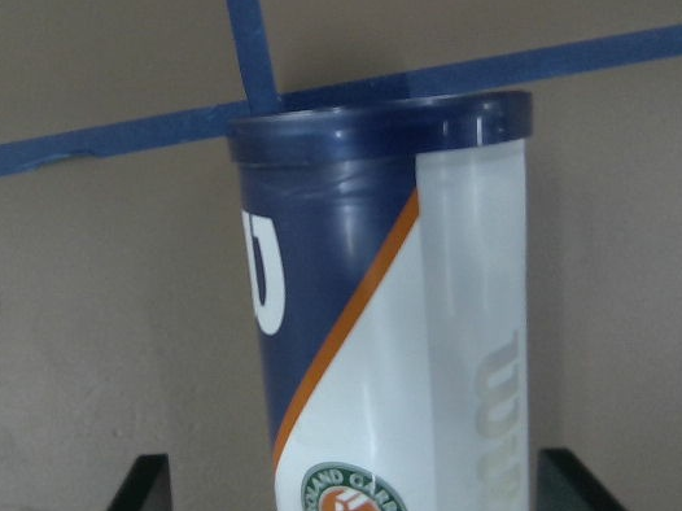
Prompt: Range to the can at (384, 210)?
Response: 130 mm

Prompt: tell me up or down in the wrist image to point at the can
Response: up

